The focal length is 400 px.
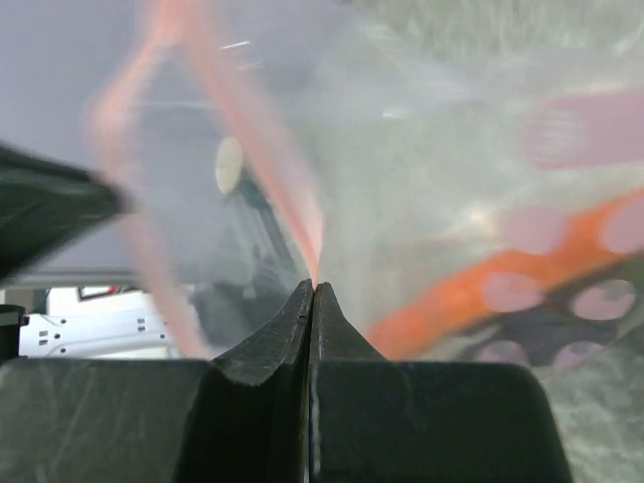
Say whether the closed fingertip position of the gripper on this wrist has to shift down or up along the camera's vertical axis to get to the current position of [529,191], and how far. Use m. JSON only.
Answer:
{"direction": "up", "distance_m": 0.061}

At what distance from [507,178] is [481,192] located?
0.03m

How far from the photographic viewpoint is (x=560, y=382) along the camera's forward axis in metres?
0.32

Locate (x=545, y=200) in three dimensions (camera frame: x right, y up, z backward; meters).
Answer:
(0.186, 0.033, -0.337)

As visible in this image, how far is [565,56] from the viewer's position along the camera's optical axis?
13.09 inches

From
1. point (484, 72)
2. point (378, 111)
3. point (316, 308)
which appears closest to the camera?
point (316, 308)

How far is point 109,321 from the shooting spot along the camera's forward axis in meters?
0.49

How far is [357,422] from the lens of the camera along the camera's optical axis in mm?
31

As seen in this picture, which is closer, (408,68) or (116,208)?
(116,208)

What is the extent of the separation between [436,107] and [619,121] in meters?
0.18

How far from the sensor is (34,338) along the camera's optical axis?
45.0 centimetres

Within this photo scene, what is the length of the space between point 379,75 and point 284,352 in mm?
485

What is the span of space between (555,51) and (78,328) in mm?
582

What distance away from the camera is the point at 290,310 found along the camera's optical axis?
0.11m

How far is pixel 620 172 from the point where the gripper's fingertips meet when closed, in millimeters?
278

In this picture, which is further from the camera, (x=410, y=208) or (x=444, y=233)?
(x=410, y=208)

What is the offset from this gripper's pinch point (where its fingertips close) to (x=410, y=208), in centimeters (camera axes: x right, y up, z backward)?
(9.5, 5.3, -29.4)

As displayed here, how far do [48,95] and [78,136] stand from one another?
0.07m

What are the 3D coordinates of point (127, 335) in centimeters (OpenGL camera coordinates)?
(-25.1, -11.9, -48.5)

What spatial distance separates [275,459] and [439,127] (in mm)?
412

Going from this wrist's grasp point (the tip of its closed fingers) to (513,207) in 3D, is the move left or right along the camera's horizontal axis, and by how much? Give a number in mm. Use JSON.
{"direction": "right", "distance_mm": 174}

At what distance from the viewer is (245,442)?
4.9 cm

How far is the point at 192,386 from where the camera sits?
0.03 metres

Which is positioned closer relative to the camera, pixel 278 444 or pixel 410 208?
pixel 278 444

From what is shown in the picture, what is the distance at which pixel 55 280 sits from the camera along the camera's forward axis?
2.167ft

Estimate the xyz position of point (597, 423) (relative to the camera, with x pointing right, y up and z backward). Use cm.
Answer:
(20.6, -14.1, -30.1)

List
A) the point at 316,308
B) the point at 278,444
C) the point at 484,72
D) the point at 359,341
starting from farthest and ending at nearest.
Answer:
the point at 484,72
the point at 316,308
the point at 359,341
the point at 278,444
